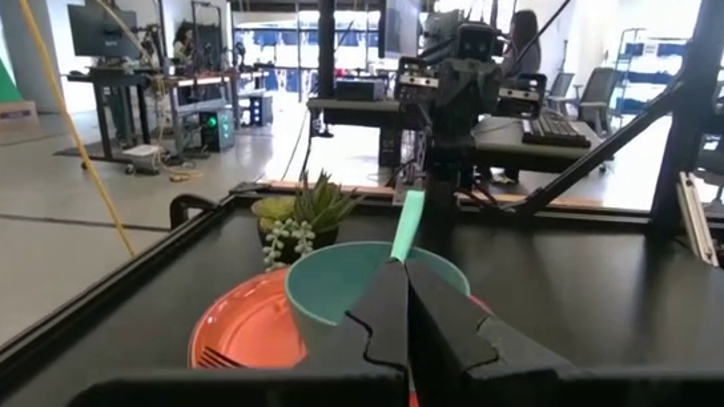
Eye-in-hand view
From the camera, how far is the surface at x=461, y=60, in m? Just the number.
0.532
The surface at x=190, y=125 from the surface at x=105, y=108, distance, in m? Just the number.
0.800
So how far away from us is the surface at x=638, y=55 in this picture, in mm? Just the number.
4186
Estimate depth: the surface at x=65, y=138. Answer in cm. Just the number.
489.6
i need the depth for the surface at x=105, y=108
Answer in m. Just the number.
3.896
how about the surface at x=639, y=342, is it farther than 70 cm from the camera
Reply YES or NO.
NO.
